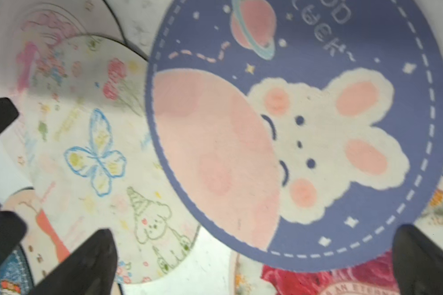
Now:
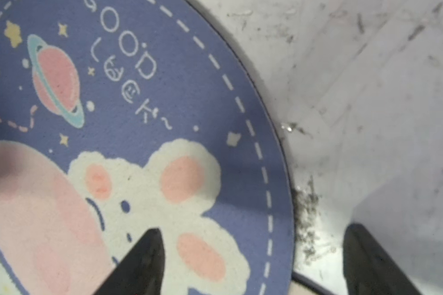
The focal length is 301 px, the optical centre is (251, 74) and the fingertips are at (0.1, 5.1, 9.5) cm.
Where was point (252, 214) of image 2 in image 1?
[417, 124]
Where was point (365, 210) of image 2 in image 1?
out of view
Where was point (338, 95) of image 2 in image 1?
out of view
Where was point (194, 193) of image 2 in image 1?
[366, 108]
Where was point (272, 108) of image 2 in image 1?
out of view
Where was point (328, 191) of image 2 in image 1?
out of view
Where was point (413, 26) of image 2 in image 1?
out of view
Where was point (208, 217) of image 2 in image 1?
[377, 127]
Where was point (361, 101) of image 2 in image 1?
out of view
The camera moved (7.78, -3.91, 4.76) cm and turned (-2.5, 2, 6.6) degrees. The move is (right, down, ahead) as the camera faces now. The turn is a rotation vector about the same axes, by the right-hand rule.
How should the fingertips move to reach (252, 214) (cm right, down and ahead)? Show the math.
Same point in image 1: (417, 124)
Lens distortion: small
Corrected for the turn = (417, 124) rotated by (2.5, -2, -6.6) degrees = (407, 92)
Parallax in x = 407 - 252 = 155 px
Pixels from centre = 407 - 251 = 156 px
Depth = (focal length * move right - pixels from centre * move ahead) / parallax = (301 * 7.78 - 156 * 4.76) / 155 = (2341.78 - 742.56) / 155 = 1599.22 / 155 = 10.3 cm
Right of the camera: about 0.1 cm
Down from the camera: about 4.5 cm
Offset = (right, down, depth) - fingertips = (0.1, 4.5, 10.3) - (0.1, 5.1, 9.5) = (0.0, -0.6, 0.8) cm
Between the fingers? maybe
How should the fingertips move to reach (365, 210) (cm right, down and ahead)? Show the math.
Same point in image 1: out of view, so can't triangulate
Estimated depth: about 9.3 cm
Right of the camera: about 3.6 cm
Down from the camera: about 4.0 cm
Offset = (right, down, depth) - fingertips = (3.6, 4.0, 9.3) - (0.1, 5.1, 9.5) = (3.5, -1.1, -0.2) cm
Between the fingers? maybe
